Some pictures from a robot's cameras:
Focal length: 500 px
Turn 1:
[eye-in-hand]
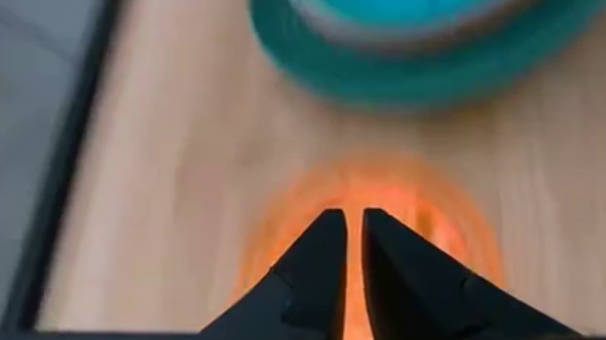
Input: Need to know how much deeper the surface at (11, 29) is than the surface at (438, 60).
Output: Approx. 2235 mm
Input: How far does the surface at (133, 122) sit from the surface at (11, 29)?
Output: Approx. 2576 mm
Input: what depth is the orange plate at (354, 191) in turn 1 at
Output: Approx. 319 mm
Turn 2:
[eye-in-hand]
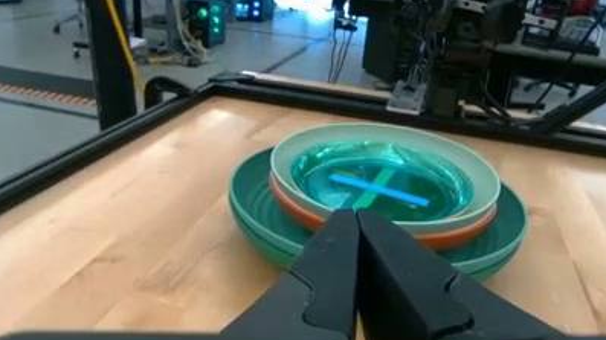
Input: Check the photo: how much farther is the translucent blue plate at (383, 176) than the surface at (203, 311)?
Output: Approx. 120 mm
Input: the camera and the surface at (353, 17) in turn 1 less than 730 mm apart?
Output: Yep
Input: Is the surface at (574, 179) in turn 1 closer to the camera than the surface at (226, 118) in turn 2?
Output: Yep
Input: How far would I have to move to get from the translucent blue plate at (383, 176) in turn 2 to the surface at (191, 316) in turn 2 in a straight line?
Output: Approx. 219 mm
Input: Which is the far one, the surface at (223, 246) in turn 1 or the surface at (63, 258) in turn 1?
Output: The surface at (63, 258) in turn 1
